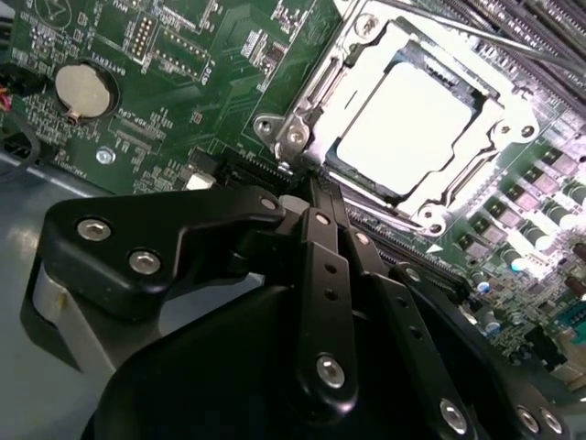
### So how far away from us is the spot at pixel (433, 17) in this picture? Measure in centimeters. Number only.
12.9

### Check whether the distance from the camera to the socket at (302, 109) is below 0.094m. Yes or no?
No.

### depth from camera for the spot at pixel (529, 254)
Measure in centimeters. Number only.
18.5

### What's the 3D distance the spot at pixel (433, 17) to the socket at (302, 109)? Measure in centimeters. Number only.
5.7

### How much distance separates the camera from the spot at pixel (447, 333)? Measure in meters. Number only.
0.101

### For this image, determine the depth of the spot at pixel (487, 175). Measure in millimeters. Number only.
160

